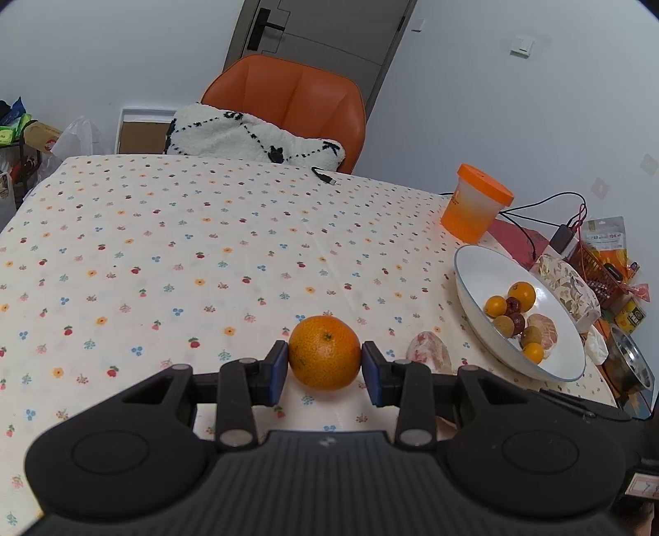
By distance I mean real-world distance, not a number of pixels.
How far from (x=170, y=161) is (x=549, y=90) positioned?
1178mm

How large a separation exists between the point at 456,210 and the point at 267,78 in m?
0.68

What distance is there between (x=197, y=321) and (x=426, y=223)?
373 millimetres

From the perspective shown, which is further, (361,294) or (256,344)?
(361,294)

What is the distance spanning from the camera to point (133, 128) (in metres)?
1.15

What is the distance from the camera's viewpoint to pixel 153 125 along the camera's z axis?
1.19m

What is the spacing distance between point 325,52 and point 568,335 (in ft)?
5.48

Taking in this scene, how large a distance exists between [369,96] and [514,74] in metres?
0.95

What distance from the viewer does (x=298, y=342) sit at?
0.15 m

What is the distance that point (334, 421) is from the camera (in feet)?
0.56

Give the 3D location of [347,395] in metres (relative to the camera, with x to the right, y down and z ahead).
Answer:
(0.013, 0.078, 0.188)

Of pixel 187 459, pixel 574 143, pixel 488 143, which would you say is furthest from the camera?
pixel 488 143

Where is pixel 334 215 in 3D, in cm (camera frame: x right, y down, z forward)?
(1.0, -7.4, 37.5)

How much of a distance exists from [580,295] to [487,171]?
83.2 cm

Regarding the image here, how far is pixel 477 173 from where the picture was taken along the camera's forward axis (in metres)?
0.42

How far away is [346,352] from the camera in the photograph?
0.15 meters

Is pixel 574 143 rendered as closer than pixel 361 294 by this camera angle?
No

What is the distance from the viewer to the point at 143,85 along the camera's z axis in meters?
1.10

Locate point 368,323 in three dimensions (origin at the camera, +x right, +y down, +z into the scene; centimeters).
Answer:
(3.4, 3.9, 24.7)

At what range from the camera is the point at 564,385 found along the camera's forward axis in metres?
0.27

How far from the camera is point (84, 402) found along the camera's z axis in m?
0.12

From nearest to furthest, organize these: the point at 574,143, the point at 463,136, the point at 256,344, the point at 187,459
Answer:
1. the point at 187,459
2. the point at 256,344
3. the point at 574,143
4. the point at 463,136

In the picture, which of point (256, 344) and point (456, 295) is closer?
point (256, 344)
